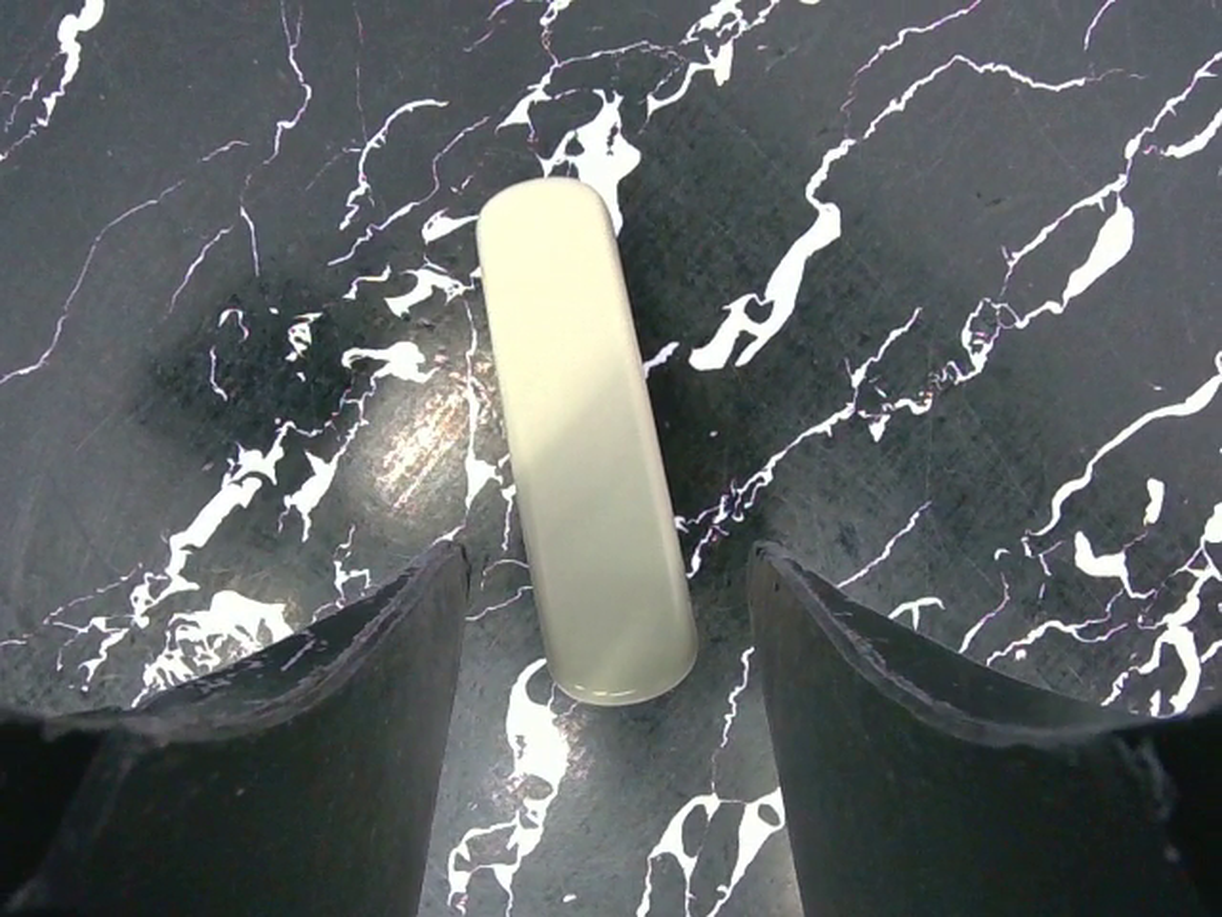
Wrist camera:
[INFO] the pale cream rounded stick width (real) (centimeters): 3
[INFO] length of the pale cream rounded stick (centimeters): 10
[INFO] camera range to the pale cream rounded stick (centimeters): 14
